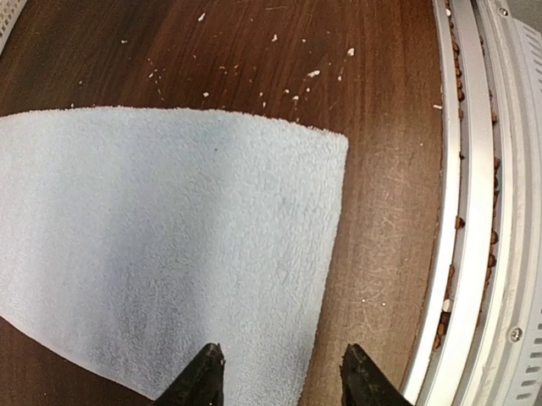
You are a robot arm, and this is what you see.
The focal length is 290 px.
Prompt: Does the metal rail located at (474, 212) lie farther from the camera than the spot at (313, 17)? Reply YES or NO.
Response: NO.

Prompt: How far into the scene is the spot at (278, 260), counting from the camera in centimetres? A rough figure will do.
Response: From the viewpoint of this photo, the spot at (278, 260) is 15 centimetres away.

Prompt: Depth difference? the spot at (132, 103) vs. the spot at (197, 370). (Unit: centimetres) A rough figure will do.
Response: The depth gap between the spot at (197, 370) and the farther spot at (132, 103) is 10 centimetres.

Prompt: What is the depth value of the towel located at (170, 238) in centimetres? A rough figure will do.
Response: The z-distance from the camera to the towel located at (170, 238) is 15 centimetres.

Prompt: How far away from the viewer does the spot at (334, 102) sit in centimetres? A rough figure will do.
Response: The spot at (334, 102) has a depth from the camera of 16 centimetres.

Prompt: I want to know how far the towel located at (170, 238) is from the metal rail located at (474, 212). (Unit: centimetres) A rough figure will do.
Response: distance from the towel located at (170, 238) to the metal rail located at (474, 212) is roughly 19 centimetres

